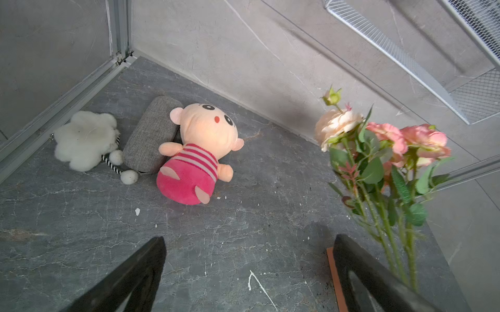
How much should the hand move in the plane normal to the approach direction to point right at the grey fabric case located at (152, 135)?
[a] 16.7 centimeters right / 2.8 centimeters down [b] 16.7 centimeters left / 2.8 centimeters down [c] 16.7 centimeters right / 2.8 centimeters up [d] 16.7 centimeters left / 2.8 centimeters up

[b]

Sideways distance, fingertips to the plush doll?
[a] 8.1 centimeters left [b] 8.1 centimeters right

[a]

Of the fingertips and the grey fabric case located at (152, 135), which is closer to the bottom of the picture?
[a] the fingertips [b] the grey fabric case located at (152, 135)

[a]

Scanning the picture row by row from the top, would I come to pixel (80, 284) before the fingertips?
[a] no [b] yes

[a]

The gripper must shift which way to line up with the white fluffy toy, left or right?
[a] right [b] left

[b]

